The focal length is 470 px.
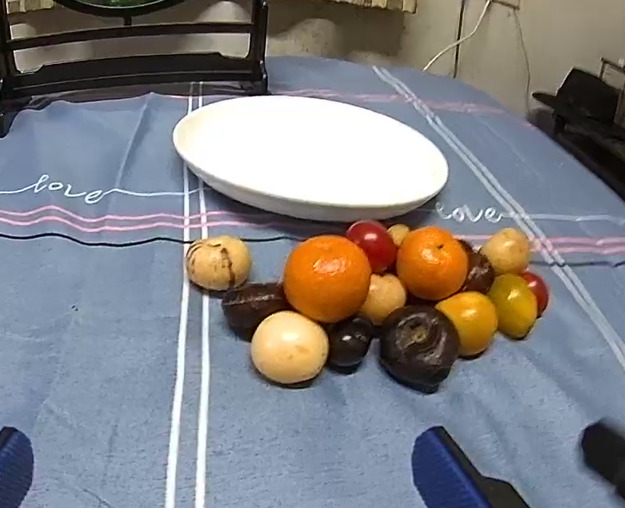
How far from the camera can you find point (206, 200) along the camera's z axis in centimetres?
37.9

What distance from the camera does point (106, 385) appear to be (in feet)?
0.716

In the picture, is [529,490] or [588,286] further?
[588,286]

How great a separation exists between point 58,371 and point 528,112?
63.40 inches

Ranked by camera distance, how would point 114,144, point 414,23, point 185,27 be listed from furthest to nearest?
1. point 414,23
2. point 185,27
3. point 114,144

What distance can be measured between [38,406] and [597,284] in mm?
430

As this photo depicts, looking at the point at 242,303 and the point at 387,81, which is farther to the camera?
the point at 387,81

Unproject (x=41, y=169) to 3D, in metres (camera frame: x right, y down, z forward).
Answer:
(-0.257, -0.087, 0.393)

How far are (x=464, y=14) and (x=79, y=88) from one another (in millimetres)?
1151

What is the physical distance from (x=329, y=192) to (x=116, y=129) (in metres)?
0.259

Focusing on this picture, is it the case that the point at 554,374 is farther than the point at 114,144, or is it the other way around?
the point at 114,144

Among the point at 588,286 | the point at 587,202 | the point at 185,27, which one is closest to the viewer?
the point at 588,286

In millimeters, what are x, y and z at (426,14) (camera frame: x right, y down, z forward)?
(360, -695, 1219)

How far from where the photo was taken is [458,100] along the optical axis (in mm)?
698

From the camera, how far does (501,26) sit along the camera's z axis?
126.5cm

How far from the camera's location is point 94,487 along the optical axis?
0.171 m

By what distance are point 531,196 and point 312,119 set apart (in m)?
0.259

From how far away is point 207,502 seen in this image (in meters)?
0.178

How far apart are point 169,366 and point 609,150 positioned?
128.8cm

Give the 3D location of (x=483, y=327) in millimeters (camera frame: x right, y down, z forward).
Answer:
(104, 41, 266)

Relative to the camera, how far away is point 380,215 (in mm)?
358

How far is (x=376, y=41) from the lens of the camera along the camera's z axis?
4.081 ft

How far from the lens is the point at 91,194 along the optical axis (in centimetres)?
36.4
